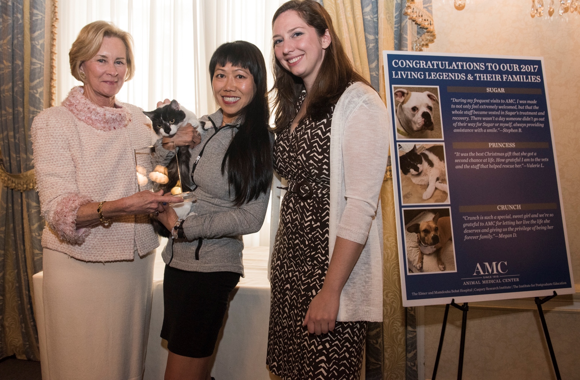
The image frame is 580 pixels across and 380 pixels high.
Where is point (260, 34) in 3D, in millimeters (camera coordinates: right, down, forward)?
(-214, -1132, 2637)

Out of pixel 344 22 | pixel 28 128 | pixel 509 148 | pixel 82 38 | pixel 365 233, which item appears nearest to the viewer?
pixel 365 233

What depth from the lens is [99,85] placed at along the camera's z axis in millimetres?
1499

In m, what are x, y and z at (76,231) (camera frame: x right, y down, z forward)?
(-0.80, 0.16, 1.35)

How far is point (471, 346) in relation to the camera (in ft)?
7.89

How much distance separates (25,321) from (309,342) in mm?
2649

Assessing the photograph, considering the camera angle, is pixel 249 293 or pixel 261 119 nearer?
pixel 261 119

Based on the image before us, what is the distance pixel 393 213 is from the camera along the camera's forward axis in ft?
7.61

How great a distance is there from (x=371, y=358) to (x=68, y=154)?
6.70ft

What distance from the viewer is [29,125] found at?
8.85 ft

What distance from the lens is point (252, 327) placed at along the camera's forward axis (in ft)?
6.48

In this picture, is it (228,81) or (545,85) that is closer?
(228,81)

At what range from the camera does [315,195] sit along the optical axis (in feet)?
4.25

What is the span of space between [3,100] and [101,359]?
225 cm

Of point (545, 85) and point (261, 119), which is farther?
point (545, 85)

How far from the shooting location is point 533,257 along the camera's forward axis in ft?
6.09

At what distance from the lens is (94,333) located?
1.45 meters

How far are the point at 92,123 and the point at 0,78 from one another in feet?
6.18

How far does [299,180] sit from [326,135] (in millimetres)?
208

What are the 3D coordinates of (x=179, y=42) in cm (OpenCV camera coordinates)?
(-85, -113, 276)

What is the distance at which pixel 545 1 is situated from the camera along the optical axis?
228 centimetres

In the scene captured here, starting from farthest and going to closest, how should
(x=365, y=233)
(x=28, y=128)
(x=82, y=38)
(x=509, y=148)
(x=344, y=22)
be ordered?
(x=28, y=128) → (x=344, y=22) → (x=509, y=148) → (x=82, y=38) → (x=365, y=233)

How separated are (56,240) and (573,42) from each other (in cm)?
309
